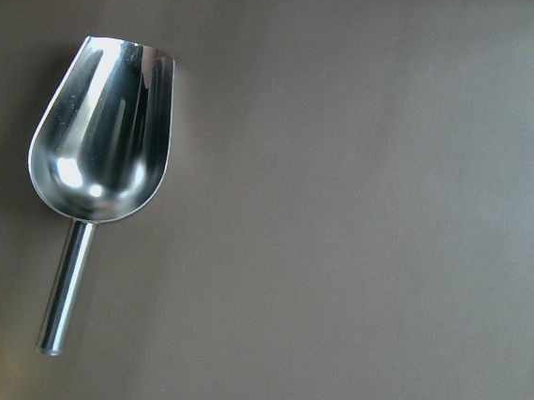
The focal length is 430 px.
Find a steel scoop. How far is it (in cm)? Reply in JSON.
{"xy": [99, 146], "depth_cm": 32.5}
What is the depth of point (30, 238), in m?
0.346
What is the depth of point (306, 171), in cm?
34.7
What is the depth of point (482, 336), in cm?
35.2
